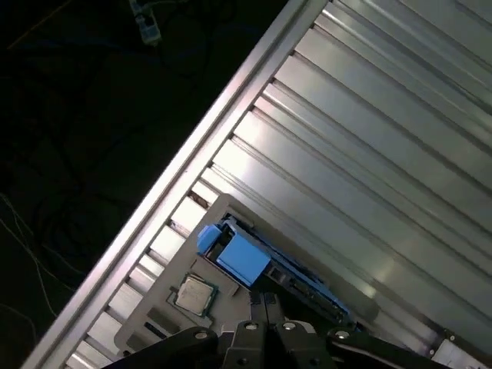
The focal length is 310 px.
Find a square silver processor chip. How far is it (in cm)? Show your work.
Pixel: (195, 294)
Edge pixels: (179, 288), (210, 302)
Size in the image = sqrt((210 - 179)^2 + (302 - 288)^2) = 34 px
Physical size: about 3.6 cm
Distance from the camera = focal length * physical size / size in the image = 310 * 3.6 / 34 = 32.8 cm
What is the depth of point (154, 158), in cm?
114.9
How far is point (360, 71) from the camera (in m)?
0.347
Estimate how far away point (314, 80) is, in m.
0.347
